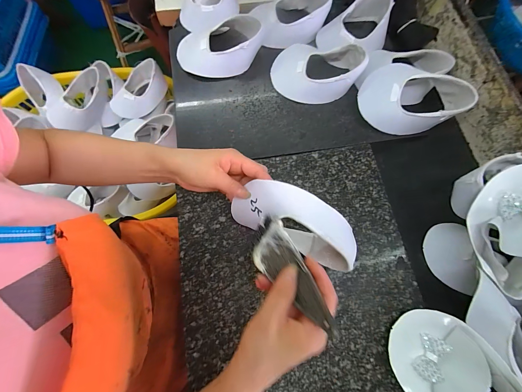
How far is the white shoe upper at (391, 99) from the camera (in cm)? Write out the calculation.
Edges: (364, 80), (472, 108)
True size parallel to the image plane ≈ 20.0 cm
Apparent size = √((472 - 364)² + (108 - 80)²) = 112 px
Focal length ≈ 240 px
Depth = focal length · true size / apparent size = 240 · 20.0 / 112 = 42.9 cm
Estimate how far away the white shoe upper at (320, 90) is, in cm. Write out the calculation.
Edges: (270, 70), (364, 70)
True size parallel to the image plane ≈ 17.8 cm
Apparent size = 364 - 270 = 94 px
Depth = focal length · true size / apparent size = 240 · 17.8 / 94 = 45.4 cm
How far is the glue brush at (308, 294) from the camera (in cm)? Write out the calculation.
Edges: (264, 218), (335, 337)
True size parallel to the image plane ≈ 14.2 cm
Apparent size = √((335 - 264)² + (337 - 218)²) = 139 px
Depth = focal length · true size / apparent size = 240 · 14.2 / 139 = 24.5 cm
